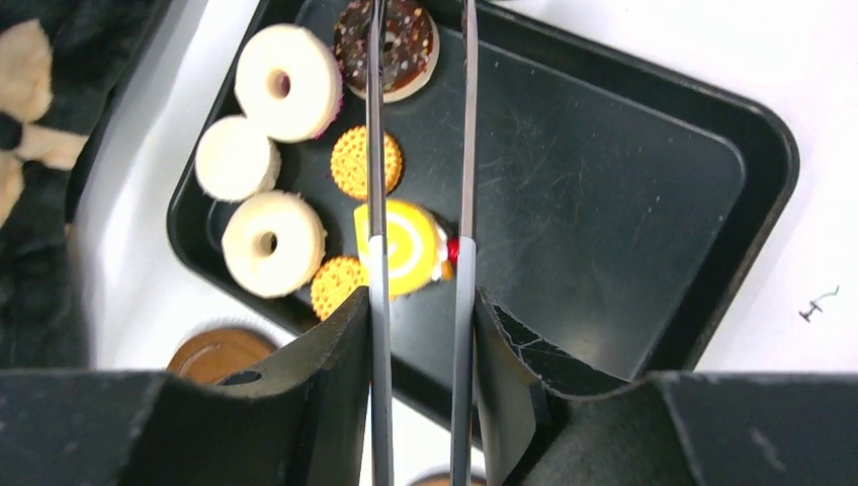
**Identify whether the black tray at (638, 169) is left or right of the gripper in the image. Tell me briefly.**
Right, as far as I can tell.

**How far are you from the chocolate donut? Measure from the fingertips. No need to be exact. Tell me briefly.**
My estimate: 18 cm.

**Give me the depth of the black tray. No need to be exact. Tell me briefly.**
26 cm, roughly.

